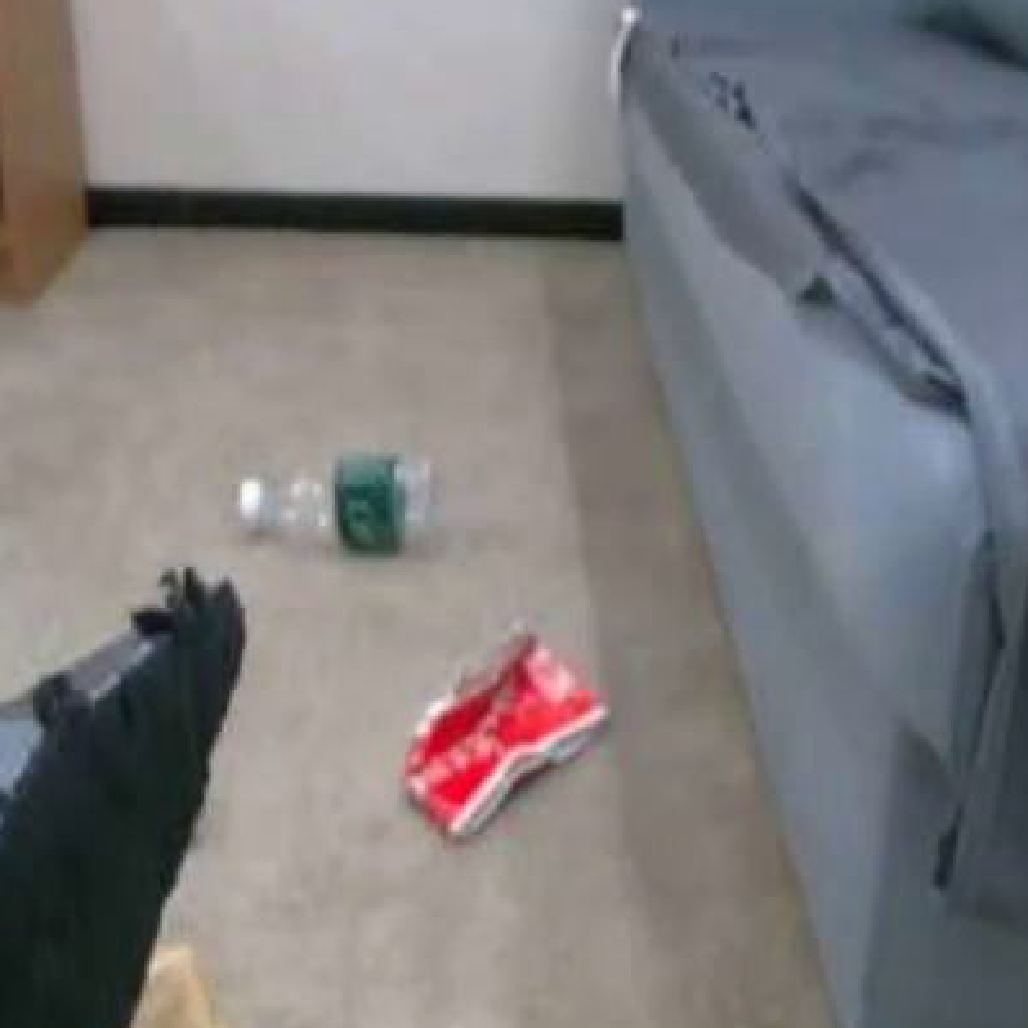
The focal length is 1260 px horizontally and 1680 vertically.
The red-and-white packet @ (519, 714) sits 36.9 in from the camera.
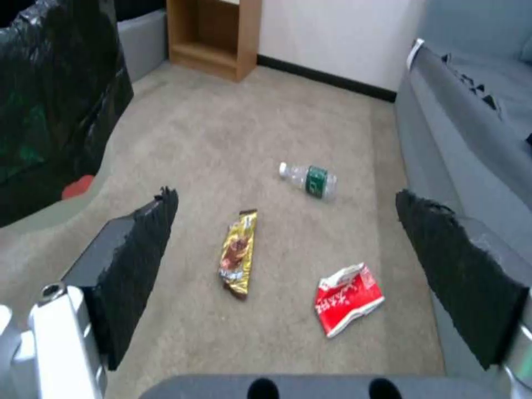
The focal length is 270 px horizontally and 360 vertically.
The gold-brown foil snack wrapper @ (237, 251) sits 24.8 in from the camera.
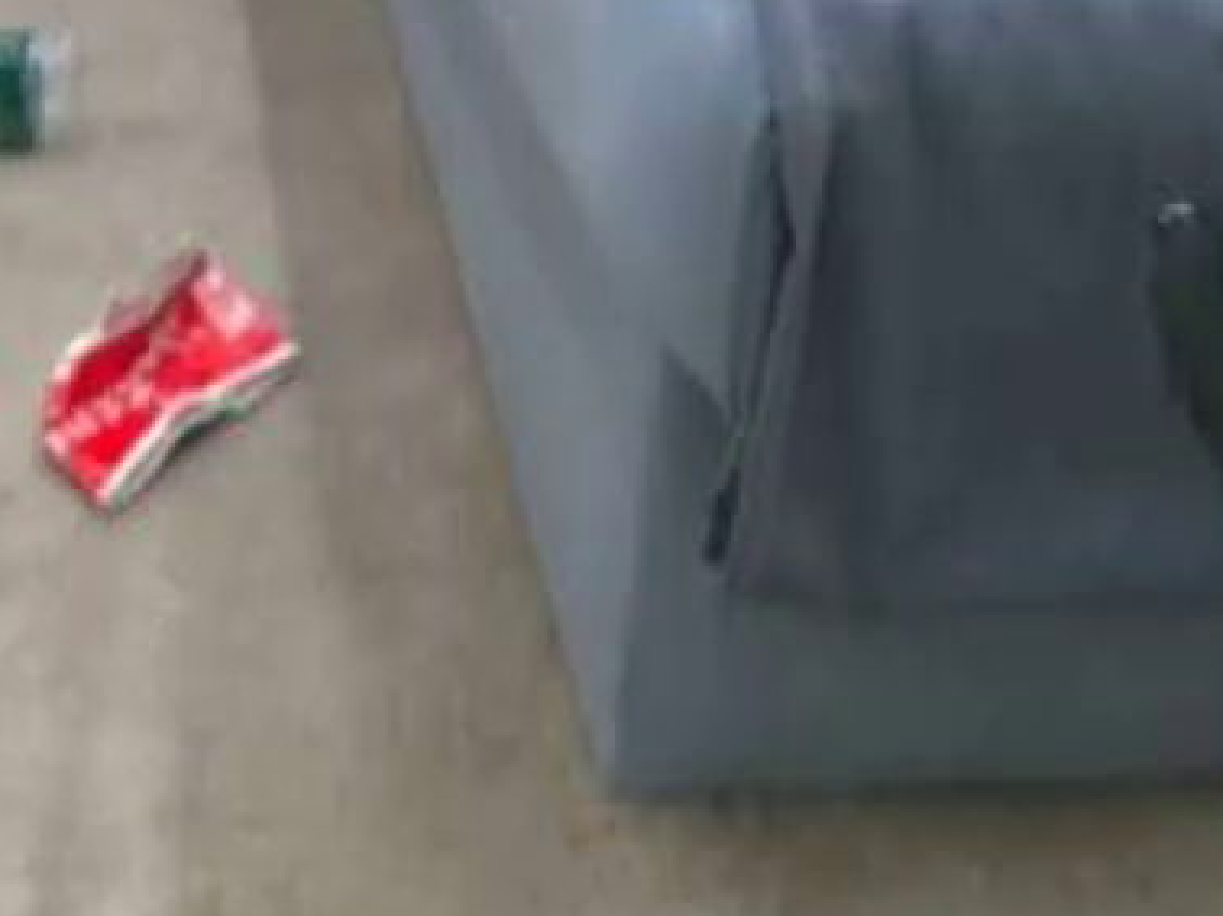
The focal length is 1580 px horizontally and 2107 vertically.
The red-and-white packet @ (182, 357) sits 36.5 in from the camera.
